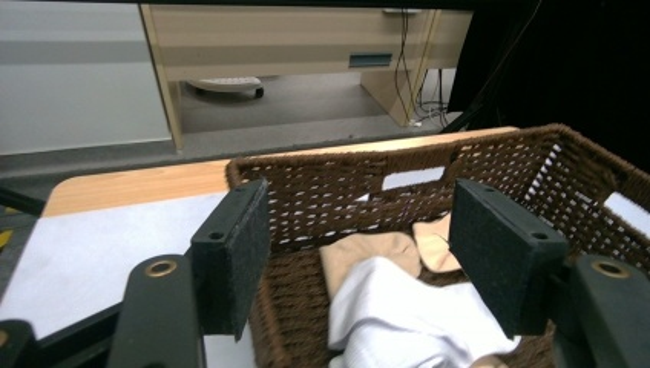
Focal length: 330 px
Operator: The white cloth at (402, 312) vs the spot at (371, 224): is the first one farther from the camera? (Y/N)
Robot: N.
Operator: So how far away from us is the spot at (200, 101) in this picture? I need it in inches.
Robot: 73.9 inches.
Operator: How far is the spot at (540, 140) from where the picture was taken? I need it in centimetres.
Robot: 38.6 centimetres.
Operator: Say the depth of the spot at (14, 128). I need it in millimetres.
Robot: 1240 millimetres.
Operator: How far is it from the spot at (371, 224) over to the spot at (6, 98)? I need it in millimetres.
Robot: 1468 millimetres.
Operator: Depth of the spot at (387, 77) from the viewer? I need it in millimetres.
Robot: 1897 millimetres.
